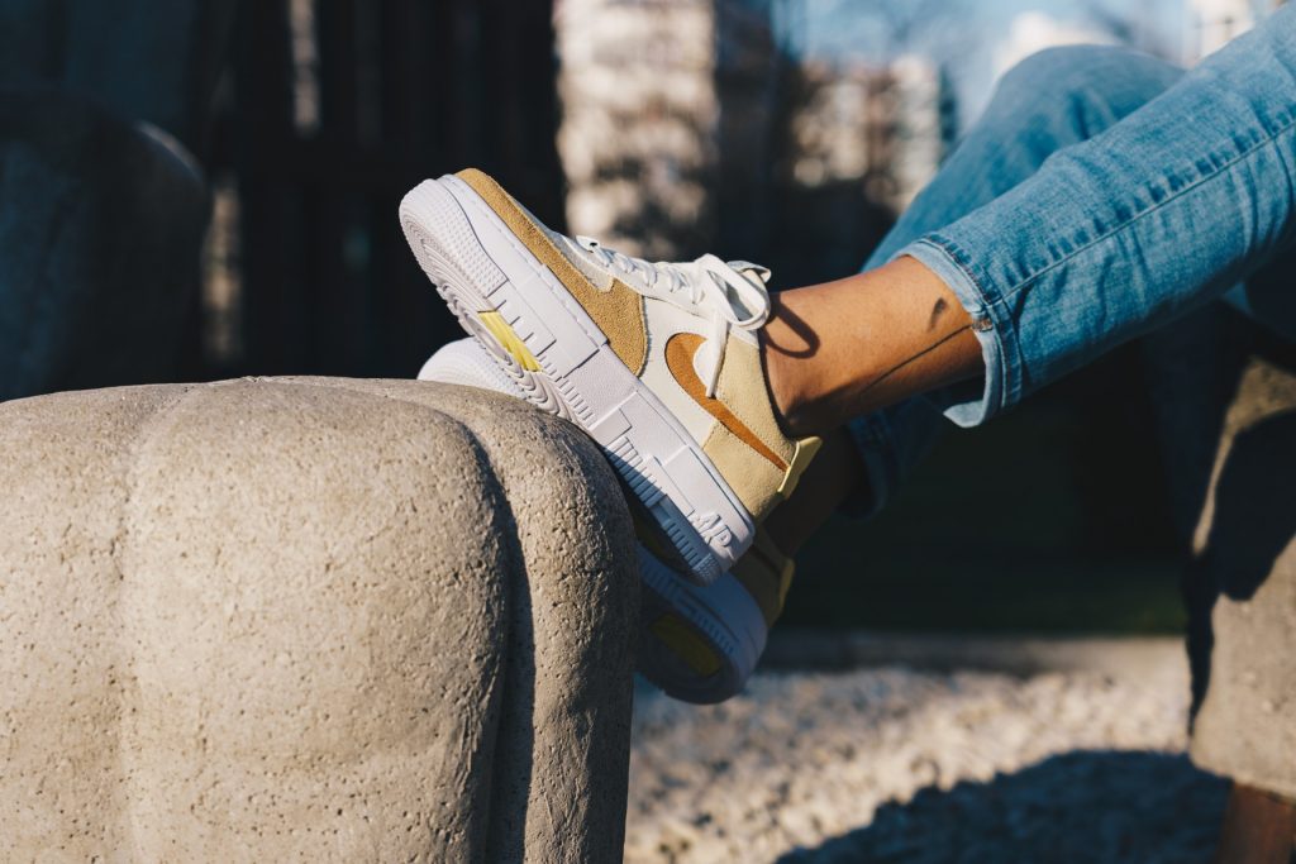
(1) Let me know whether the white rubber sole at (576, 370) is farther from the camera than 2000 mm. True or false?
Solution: false
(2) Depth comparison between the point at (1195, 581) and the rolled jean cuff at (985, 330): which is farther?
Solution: the point at (1195, 581)
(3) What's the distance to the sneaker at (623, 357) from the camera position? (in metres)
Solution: 1.058 m
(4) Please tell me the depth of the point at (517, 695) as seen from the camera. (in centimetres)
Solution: 92.3 cm
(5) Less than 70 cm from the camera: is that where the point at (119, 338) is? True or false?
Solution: false
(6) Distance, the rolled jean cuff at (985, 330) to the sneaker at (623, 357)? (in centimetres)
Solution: 21.1 cm
